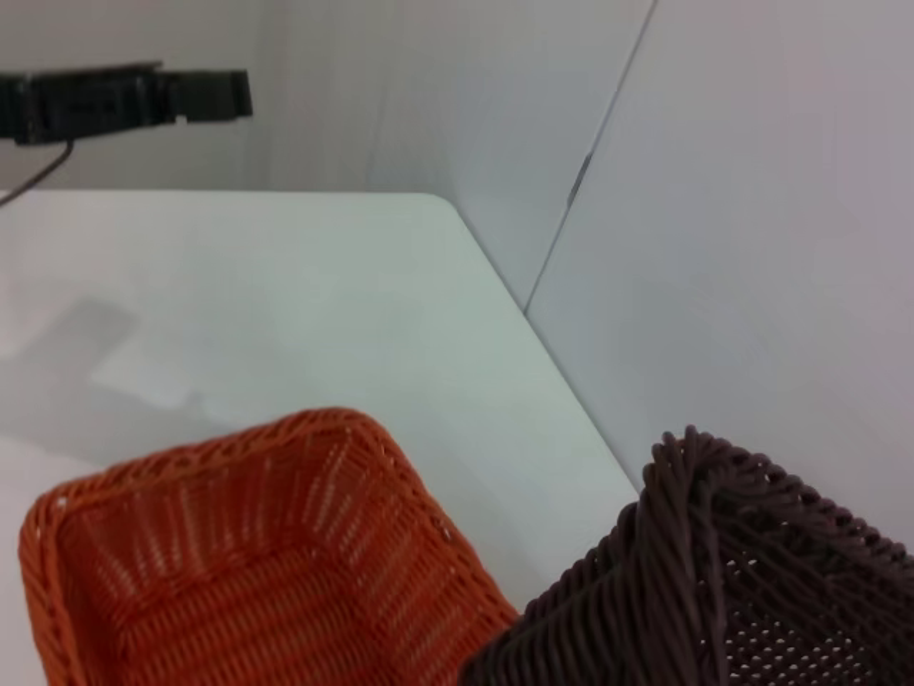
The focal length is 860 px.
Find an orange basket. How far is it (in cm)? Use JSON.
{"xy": [283, 550], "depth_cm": 51.6}
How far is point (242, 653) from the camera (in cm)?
46.8
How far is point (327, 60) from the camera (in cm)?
116.4
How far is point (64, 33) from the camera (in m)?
1.37
